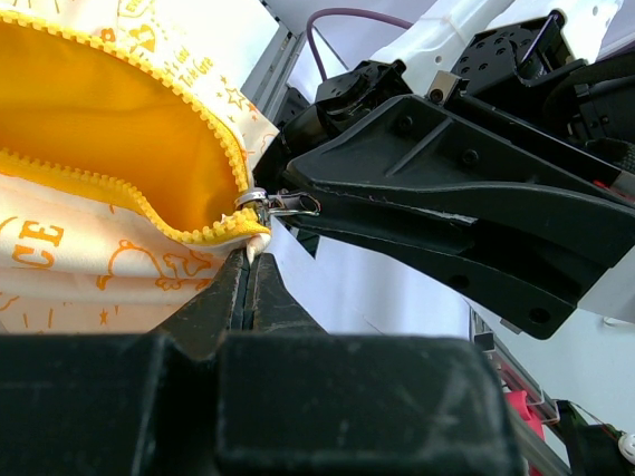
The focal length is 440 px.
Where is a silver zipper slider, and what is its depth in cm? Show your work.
Location: (284, 203)
Edge pixels: (235, 205), (320, 212)
Apparent size = sqrt((320 - 235)^2 + (212 - 205)^2) = 85 px
Actual size: about 2.9 cm
Distance = focal length * actual size / apparent size = 440 * 2.9 / 85 = 15.0 cm
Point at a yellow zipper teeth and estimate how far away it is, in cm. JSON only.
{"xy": [100, 181], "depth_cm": 16.1}
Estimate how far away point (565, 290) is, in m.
0.170
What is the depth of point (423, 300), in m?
0.633
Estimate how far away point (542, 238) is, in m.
0.159
